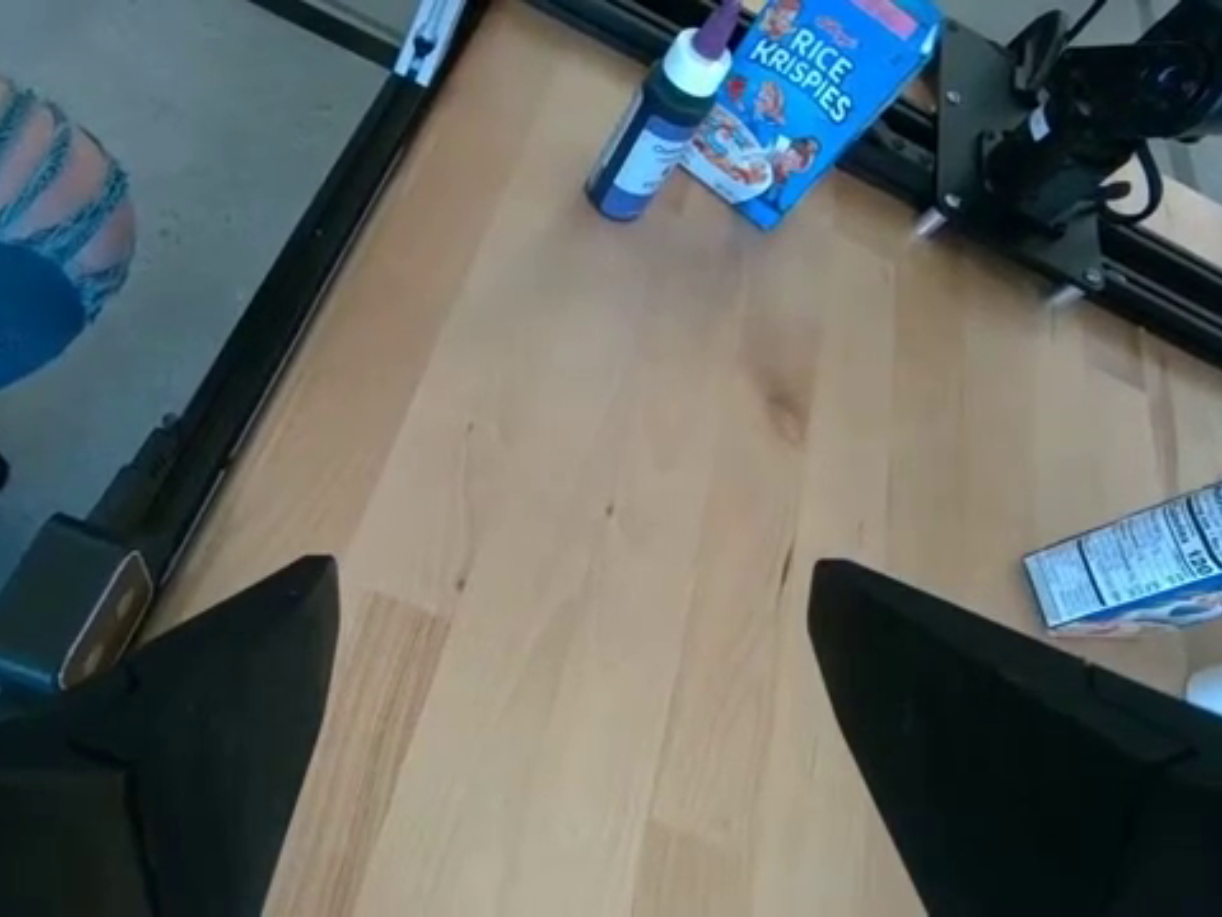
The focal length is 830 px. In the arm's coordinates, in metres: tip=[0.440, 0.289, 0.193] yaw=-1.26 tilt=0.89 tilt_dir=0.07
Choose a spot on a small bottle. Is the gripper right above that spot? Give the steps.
Small bottle: pixel (670, 105)
Where the gripper would land: (365, 778)
Error right in the picture: about 0.104 m
Error up in the picture: about 0.281 m
Picture right, in the arm's axes = (cos(yaw), sin(yaw)) = (cos(-1.26), sin(-1.26)) = (0.306, -0.952)
Picture up, in the arm's axes = (-sin(yaw), cos(yaw)) = (0.952, 0.306)
Move = error right * picture right + error up * picture up = 0.104 * (0.306, -0.952) + 0.281 * (0.952, 0.306) = (0.299, -0.013) m
New position = tip + move = (0.440, 0.289) + (0.299, -0.013) = (0.739, 0.276) m
Distance to move = sqrt(0.299^2 + (-0.013)^2) = 0.299 m
Lined up (within 0.02 m)? 0.299 >= 0.02, so no
